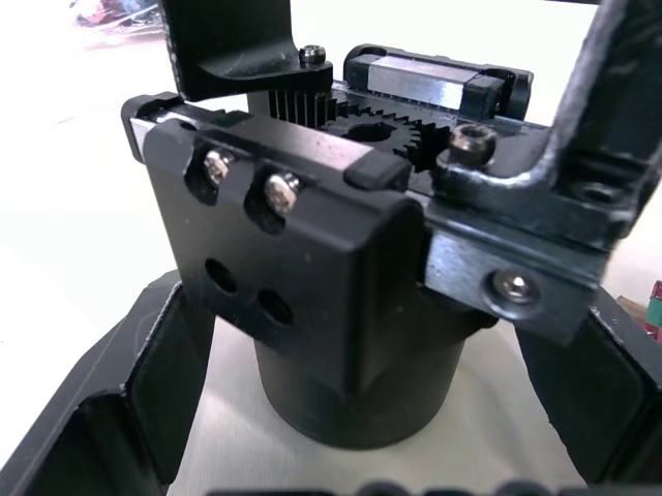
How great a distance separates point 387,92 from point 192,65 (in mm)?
34

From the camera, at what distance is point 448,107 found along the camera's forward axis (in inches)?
2.76

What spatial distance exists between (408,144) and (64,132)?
0.760 ft

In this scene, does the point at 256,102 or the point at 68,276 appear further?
the point at 68,276

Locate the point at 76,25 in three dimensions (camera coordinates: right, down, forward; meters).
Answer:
(-0.225, -0.193, 0.355)

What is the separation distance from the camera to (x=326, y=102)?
0.239ft

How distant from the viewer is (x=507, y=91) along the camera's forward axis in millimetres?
68

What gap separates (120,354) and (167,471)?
2.1 cm

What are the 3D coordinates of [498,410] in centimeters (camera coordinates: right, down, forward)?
(3.9, 3.9, 9.5)

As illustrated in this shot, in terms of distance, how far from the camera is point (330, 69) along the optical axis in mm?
72

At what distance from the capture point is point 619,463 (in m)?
0.061

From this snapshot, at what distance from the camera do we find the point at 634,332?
0.064 meters

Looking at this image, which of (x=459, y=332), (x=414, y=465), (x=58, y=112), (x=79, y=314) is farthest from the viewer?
(x=58, y=112)

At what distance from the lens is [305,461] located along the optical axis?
0.088m

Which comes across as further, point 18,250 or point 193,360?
point 18,250

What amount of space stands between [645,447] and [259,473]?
0.070m

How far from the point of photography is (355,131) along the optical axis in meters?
0.064

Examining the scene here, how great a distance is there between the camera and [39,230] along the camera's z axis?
15.0cm

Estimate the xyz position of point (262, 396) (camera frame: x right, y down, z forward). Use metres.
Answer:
(-0.017, 0.037, 0.099)

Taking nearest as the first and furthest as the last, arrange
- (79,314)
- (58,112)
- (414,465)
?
(414,465), (79,314), (58,112)

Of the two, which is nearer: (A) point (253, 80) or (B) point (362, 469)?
(A) point (253, 80)

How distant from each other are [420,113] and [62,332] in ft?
0.362
